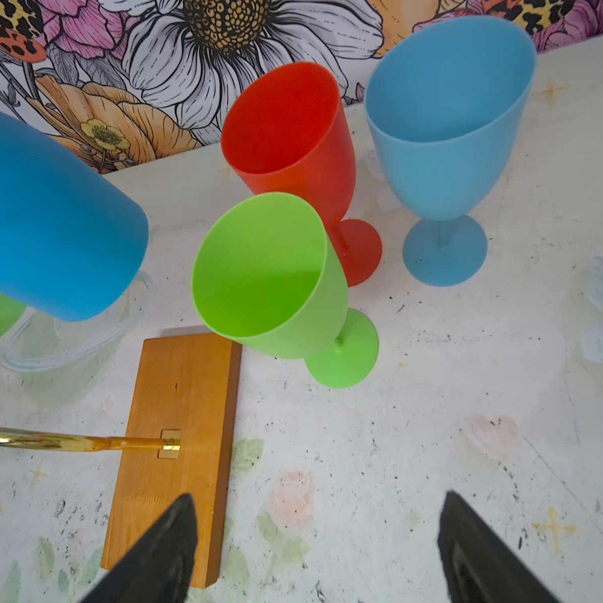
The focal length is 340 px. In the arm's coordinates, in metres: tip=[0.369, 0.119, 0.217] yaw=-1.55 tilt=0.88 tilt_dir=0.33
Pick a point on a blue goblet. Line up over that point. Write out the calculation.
Blue goblet: pixel (448, 86)
Going straight down, the gripper lands at: (401, 474)
Gap right in the image ~ 0.067 m
Gap up in the image ~ 0.221 m
Image right, in the arm's axes = (cos(yaw), sin(yaw)) = (cos(-1.55), sin(-1.55)) = (0.021, -1.000)
Image up, in the arm's axes = (-sin(yaw), cos(yaw)) = (1.000, 0.021)
Move = gap right * image right + gap up * image up = 0.067 * (0.021, -1.000) + 0.221 * (1.000, 0.021) = (0.222, -0.062) m
Target = tip + move = (0.369, 0.119) + (0.222, -0.062) = (0.591, 0.057) m
Distance to move = sqrt(0.222**2 + (-0.062)**2) = 0.230 m
Lined up before moving (within 0.02 m)? 0.230 >= 0.02, so no
